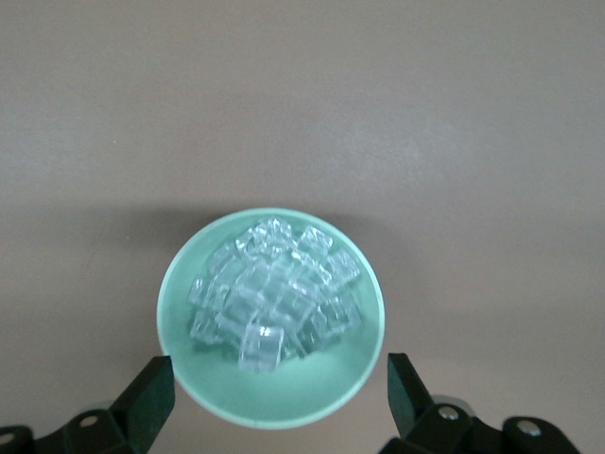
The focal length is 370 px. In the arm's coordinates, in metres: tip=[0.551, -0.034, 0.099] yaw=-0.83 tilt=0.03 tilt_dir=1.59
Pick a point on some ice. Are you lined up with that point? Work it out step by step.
Ice: at (274, 293)
Spot straight below the gripper: (289, 308)
Gap right in the picture ≈ -0.010 m
Gap up in the picture ≈ 0.010 m
Picture right, in the arm's axes = (cos(yaw), sin(yaw)) = (cos(-0.83), sin(-0.83)) = (0.675, -0.738)
Picture up, in the arm's axes = (-sin(yaw), cos(yaw)) = (0.738, 0.675)
Move = gap right × picture right + gap up × picture up = -0.010 × (0.675, -0.738) + 0.010 × (0.738, 0.675) = (0.001, 0.014) m
Target = tip + move = (0.551, -0.034) + (0.001, 0.014) = (0.552, -0.020) m
Distance to move = √(0.001² + 0.014²) = 0.014 m
Lined up (within 0.02 m)? 0.014 < 0.02, so yes
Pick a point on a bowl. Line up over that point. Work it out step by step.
Bowl: at (284, 403)
Spot straight below the gripper: (289, 308)
Gap right in the picture ≈ -0.004 m
Gap up in the picture ≈ -0.058 m
Picture right, in the arm's axes = (cos(yaw), sin(yaw)) = (cos(-0.83), sin(-0.83)) = (0.675, -0.738)
Picture up, in the arm's axes = (-sin(yaw), cos(yaw)) = (0.738, 0.675)
Move = gap right × picture right + gap up × picture up = -0.004 × (0.675, -0.738) + (-0.058) × (0.738, 0.675) = (-0.046, -0.036) m
Target = tip + move = (0.551, -0.034) + (-0.046, -0.036) = (0.505, -0.070) m
Distance to move = √((-0.046)² + (-0.036)²) = 0.058 m
Lined up already (within 0.02 m)? 0.058 ≥ 0.02, so no
